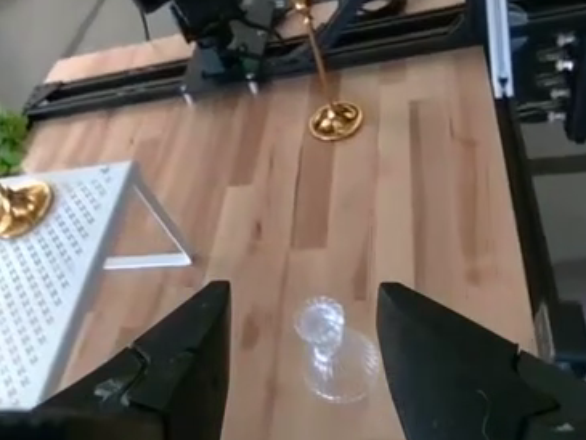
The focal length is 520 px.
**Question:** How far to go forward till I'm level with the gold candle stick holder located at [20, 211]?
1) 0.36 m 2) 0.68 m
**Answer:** 1) 0.36 m

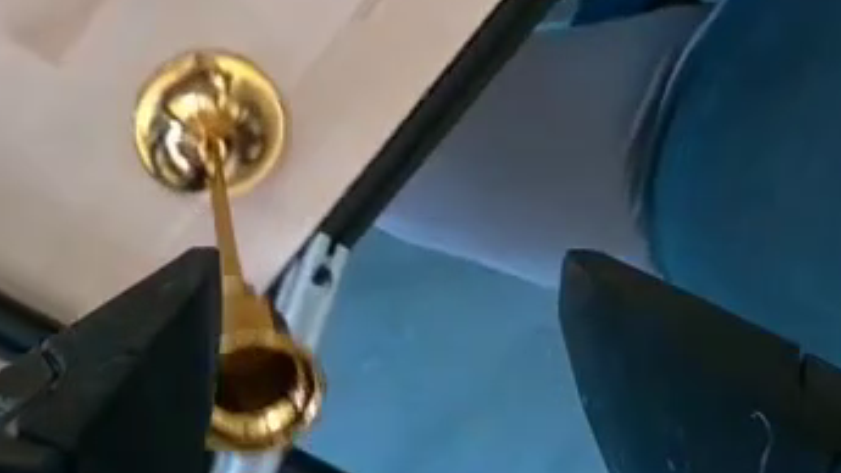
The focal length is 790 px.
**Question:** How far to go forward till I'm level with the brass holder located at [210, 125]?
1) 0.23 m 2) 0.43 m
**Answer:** 1) 0.23 m

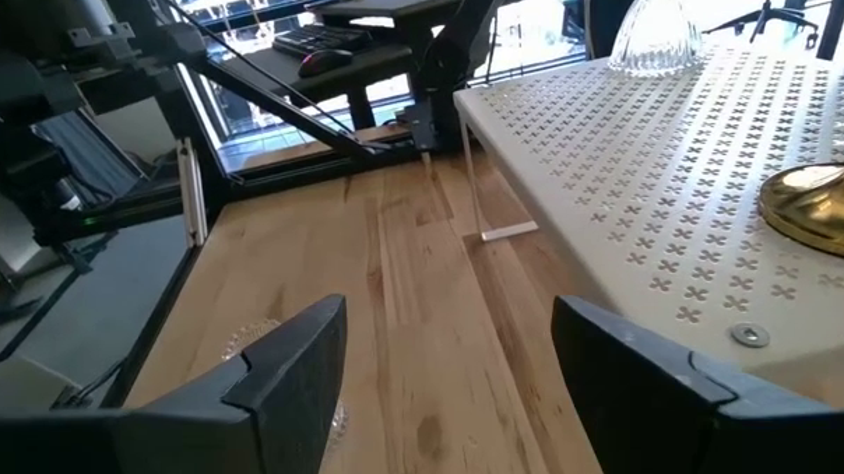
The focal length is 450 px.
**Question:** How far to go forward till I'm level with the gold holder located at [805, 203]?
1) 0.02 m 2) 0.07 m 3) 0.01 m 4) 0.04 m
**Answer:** 2) 0.07 m

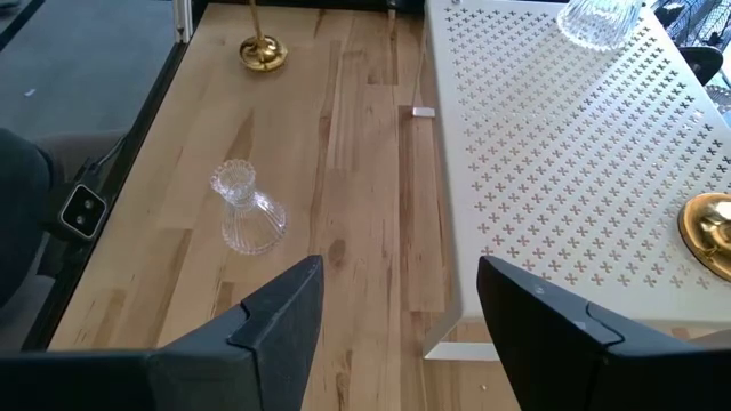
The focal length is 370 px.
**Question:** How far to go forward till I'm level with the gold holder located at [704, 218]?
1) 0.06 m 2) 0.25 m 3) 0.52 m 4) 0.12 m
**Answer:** 4) 0.12 m

